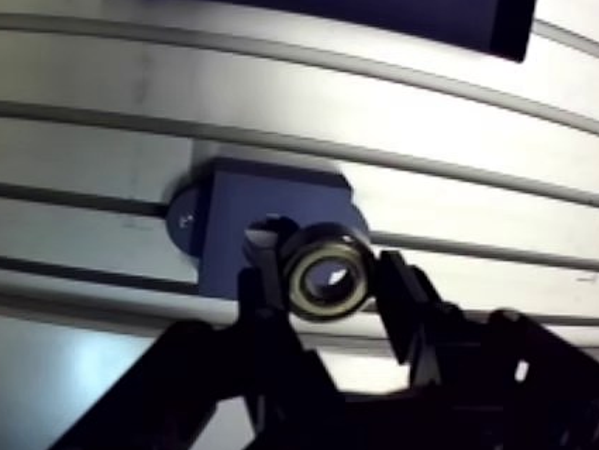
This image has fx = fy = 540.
1. From where the camera stands, is the point at column 341, row 349 or the dark blue housing at column 234, row 206 closer?
The dark blue housing at column 234, row 206
2. Let me know whether the point at column 578, row 251 is farther from the camera than 50 cm.
Nope
3. What's the depth of the point at column 159, row 147 in this frame?
28.9 cm
4. what depth is the point at column 85, row 322 at
31.9 cm
5. What is the depth value of the point at column 423, row 275?
16.6 cm
6. Camera distance of the point at column 298, row 143?
30.6 cm
7. Guess how far the point at column 169, row 280 is from the lens.
33.2 cm
8. Using depth, how far is the point at column 298, row 143 from the dark blue housing at column 234, row 206?
5.4 cm
